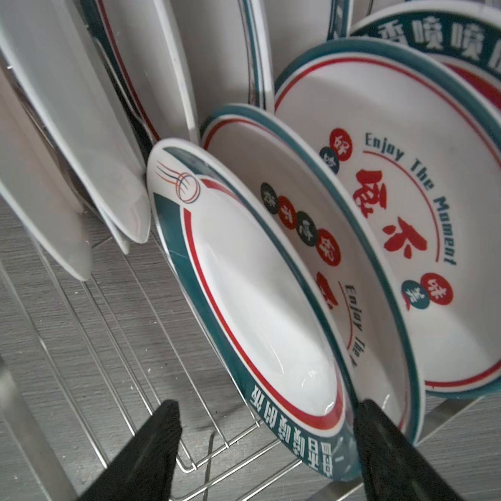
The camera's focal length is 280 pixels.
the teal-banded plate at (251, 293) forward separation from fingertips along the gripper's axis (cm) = 10.0
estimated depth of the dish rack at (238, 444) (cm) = 26.0
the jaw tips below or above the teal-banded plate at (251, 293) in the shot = below
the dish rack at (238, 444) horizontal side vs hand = left
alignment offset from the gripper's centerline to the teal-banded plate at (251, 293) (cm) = left: 1.0, down: 2.3
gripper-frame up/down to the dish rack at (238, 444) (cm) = down: 17.7
